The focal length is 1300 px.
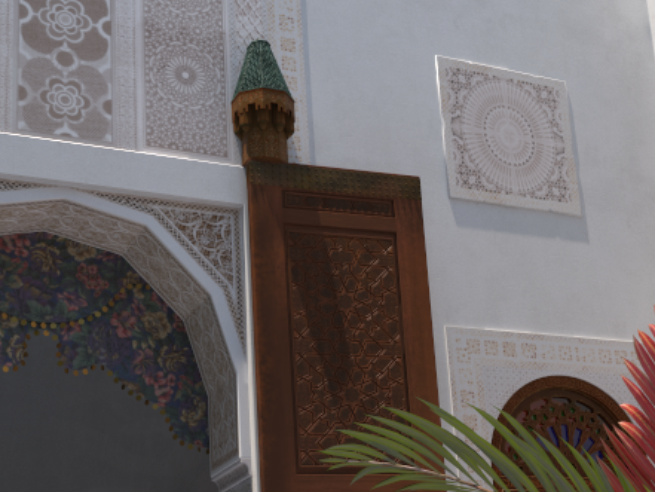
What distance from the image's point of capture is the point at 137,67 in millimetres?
4159

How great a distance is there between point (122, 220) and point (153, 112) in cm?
37

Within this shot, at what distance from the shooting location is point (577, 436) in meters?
4.37

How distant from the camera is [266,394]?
3848 mm

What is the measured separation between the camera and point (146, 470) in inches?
259

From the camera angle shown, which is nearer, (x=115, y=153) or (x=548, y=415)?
(x=115, y=153)

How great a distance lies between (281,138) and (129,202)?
52 centimetres

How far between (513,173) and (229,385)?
1344 millimetres

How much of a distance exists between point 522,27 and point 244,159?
1.35 metres

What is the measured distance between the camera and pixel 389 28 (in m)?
4.64

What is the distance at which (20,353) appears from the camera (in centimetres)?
398

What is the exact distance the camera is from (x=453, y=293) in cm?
435

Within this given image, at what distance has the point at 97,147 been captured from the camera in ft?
13.1

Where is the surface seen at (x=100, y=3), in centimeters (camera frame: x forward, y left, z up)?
(419, 69, 74)

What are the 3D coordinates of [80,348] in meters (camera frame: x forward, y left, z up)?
(4.06, 0.74, -0.32)

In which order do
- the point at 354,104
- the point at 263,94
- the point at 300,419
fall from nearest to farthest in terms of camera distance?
1. the point at 300,419
2. the point at 263,94
3. the point at 354,104

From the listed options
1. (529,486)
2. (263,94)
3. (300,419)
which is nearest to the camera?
(529,486)

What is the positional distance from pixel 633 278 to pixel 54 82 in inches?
83.6

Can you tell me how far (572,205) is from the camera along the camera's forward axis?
469 cm

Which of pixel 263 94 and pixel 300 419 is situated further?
pixel 263 94

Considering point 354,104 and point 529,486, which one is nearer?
point 529,486

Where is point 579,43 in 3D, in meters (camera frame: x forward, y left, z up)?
(5.00, -0.97, 0.78)

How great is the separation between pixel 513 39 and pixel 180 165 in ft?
4.86
